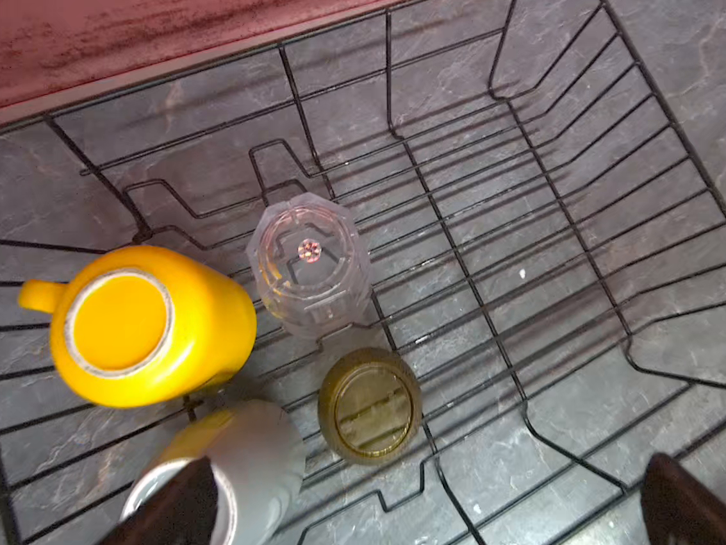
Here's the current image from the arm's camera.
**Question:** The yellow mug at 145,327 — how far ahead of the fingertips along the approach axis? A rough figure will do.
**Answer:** approx. 4 inches

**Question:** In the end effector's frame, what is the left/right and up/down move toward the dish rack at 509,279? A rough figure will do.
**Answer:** right 3 inches, then down 5 inches

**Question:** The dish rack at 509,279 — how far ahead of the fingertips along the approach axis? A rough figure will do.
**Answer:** approx. 11 inches

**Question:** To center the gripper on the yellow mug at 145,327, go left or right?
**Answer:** left

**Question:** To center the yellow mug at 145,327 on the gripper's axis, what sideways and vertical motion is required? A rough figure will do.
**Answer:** left 6 inches, then down 2 inches

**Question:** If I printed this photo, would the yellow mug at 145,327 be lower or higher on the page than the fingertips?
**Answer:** higher

